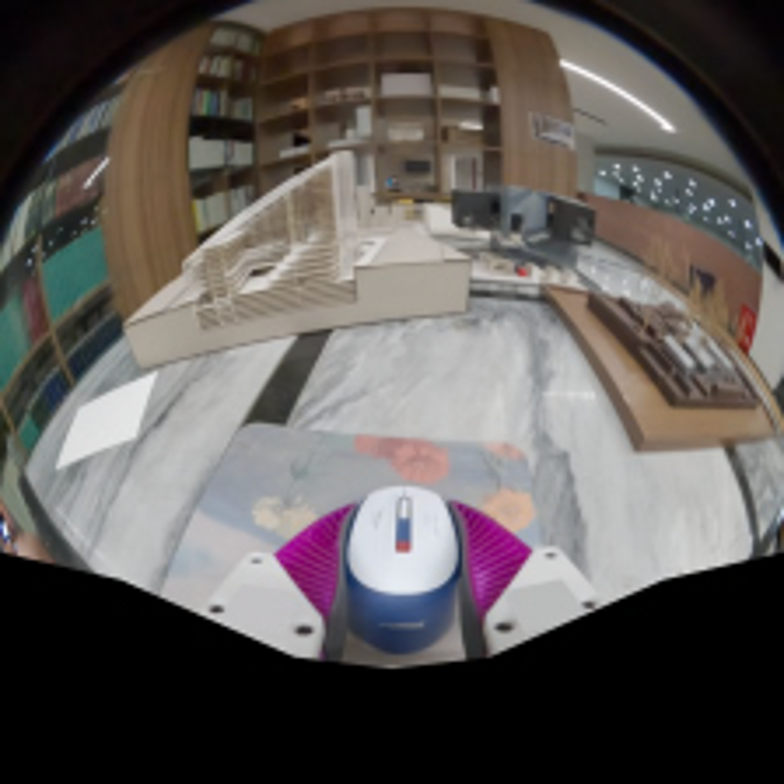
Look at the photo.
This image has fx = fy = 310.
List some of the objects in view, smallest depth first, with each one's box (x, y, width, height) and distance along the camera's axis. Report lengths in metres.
floral mouse pad: [161, 424, 381, 185]; 0.220 m
white architectural model: [126, 150, 346, 218]; 0.359 m
black computer monitor: [550, 196, 45, 49]; 0.467 m
black computer monitor: [452, 189, 48, 42]; 0.602 m

